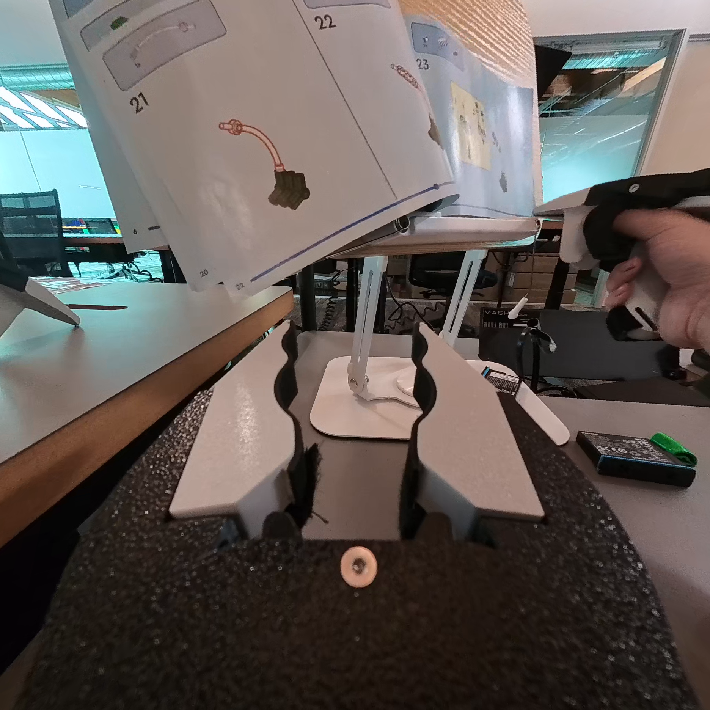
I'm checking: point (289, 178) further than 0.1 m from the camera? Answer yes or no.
Yes
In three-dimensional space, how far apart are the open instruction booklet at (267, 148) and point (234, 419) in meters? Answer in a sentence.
The vector from the open instruction booklet at (267, 148) to point (234, 419) has a length of 0.141 m.
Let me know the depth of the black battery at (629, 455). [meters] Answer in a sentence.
The black battery at (629, 455) appears at a camera distance of 0.221 m.
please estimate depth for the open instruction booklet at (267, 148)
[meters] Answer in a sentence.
From where the picture was taken, the open instruction booklet at (267, 148) is about 0.153 m away.
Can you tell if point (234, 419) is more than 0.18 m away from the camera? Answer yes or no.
No
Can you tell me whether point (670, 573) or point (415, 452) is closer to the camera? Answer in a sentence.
Weighing point (670, 573) against point (415, 452) for camera distance, the nearer is point (415, 452).
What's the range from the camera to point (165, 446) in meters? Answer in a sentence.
Point (165, 446) has a depth from the camera of 0.074 m.
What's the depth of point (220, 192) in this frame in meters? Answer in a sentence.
Judging by eye, point (220, 192) is 0.147 m from the camera.
